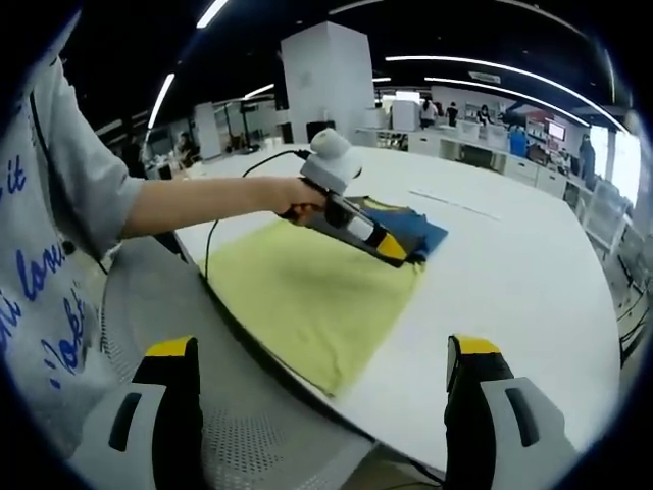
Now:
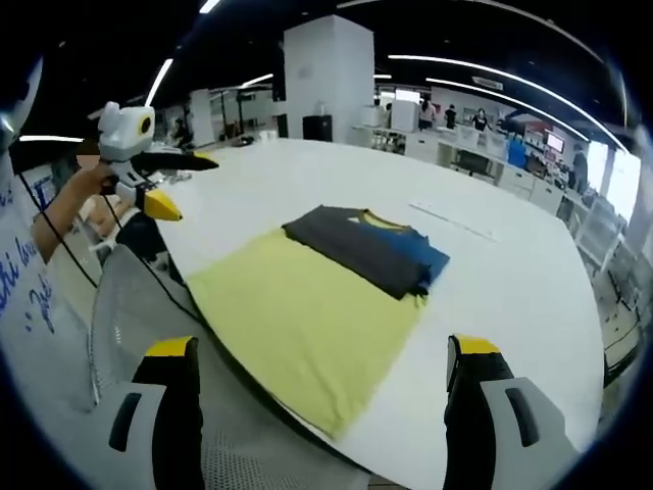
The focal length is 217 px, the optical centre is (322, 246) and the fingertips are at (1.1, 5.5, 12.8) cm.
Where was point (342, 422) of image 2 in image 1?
[341, 380]
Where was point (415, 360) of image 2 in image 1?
[415, 321]
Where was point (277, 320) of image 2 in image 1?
[282, 288]
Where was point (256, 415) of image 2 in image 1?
[259, 379]
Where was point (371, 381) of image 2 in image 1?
[371, 341]
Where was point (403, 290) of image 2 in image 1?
[401, 260]
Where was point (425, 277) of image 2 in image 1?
[422, 246]
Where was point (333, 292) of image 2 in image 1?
[335, 264]
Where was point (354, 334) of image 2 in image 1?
[355, 298]
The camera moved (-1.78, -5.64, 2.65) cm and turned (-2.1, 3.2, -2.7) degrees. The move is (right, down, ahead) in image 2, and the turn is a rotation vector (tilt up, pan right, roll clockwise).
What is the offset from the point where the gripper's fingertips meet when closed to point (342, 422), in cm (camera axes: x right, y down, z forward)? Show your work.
Same point in image 1: (341, 380)
Lens distortion: too large to triangulate
Estimated depth ≈ 17.9 cm
Right of the camera ≈ 2.2 cm
Down from the camera ≈ 19.5 cm
Offset = (right, down, depth) - fingertips = (2.2, 19.5, 17.9) - (1.1, 5.5, 12.8) = (1.1, 14.0, 5.1) cm
Between the fingers? no
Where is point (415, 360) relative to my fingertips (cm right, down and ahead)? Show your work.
Same point in image 1: (415, 321)
Lens distortion: too large to triangulate
Estimated depth ≈ 23.6 cm
Right of the camera ≈ 12.2 cm
Down from the camera ≈ 15.1 cm
Offset = (right, down, depth) - fingertips = (12.2, 15.1, 23.6) - (1.1, 5.5, 12.8) = (11.1, 9.6, 10.8) cm
Between the fingers? no
